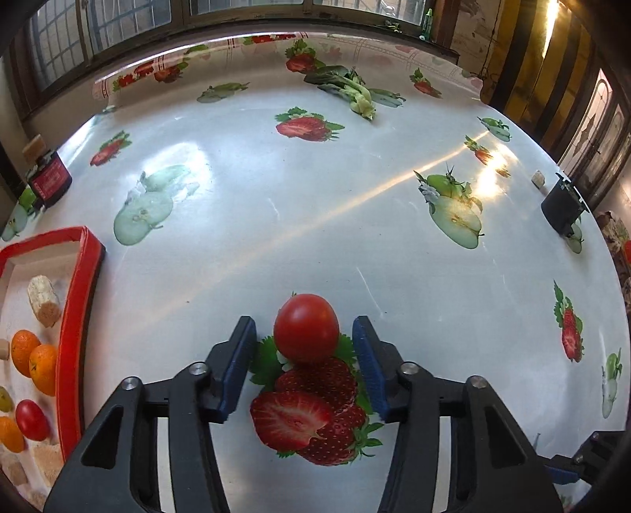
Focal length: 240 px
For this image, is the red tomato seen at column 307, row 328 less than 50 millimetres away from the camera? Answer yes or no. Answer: no
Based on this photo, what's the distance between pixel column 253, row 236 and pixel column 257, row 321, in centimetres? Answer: 5.8 centimetres
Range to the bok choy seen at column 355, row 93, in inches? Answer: 10.5 inches
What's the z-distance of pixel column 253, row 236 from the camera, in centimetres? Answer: 15.9 centimetres
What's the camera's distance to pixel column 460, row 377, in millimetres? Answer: 113 millimetres
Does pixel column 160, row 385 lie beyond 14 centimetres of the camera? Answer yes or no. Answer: no
